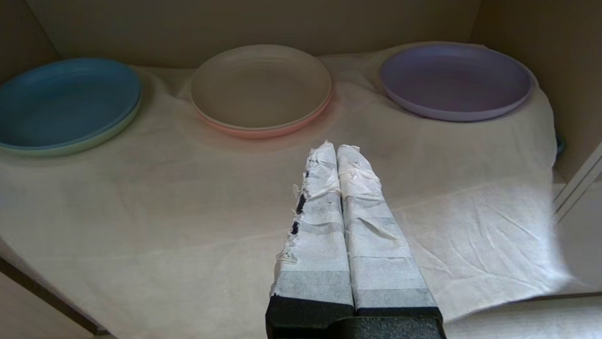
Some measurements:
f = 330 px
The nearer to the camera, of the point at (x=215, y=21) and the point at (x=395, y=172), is the point at (x=395, y=172).
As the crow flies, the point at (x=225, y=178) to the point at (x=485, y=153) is 328 mm.
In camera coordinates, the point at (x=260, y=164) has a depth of 406 mm.
